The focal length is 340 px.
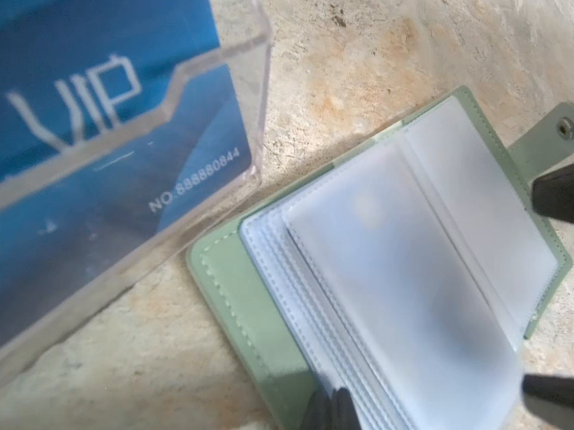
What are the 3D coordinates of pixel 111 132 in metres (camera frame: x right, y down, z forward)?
(-0.033, -0.015, 0.070)

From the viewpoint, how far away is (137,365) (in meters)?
0.09

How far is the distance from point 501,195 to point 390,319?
0.09 meters

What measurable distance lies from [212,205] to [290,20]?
8.5cm

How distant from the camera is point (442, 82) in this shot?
0.17 meters

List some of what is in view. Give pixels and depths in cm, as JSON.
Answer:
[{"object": "frosted plastic sleeve pages", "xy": [418, 289], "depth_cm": 11.2}]

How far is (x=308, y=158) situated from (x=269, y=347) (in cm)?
6.1

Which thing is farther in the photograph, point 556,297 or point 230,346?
point 556,297

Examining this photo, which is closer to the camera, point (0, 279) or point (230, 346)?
point (0, 279)

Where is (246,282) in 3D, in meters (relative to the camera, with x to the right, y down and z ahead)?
(-0.010, 0.017, 0.094)

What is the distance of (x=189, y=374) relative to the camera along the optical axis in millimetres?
92

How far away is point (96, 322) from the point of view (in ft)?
0.29

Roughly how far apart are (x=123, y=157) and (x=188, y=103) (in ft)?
0.06

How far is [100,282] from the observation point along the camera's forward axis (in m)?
0.08

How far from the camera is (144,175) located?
0.256 feet

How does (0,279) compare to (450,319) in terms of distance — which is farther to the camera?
(450,319)

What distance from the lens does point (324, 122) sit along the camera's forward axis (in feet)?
0.43

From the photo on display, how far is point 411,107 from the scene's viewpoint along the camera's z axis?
154mm
